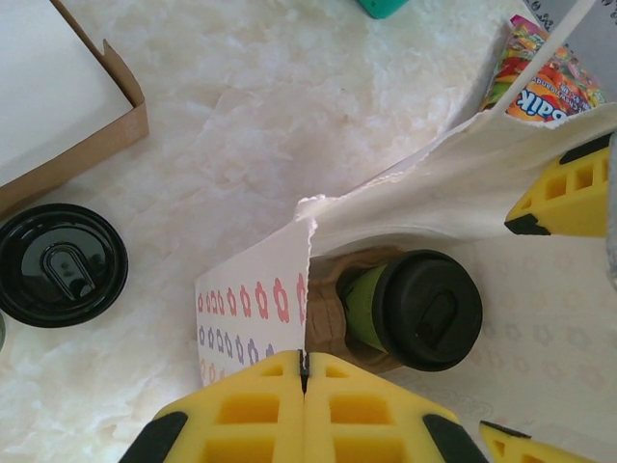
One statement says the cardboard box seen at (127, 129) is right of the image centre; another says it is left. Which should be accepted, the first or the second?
the second
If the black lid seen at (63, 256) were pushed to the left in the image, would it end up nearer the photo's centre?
no
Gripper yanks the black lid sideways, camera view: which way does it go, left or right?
right
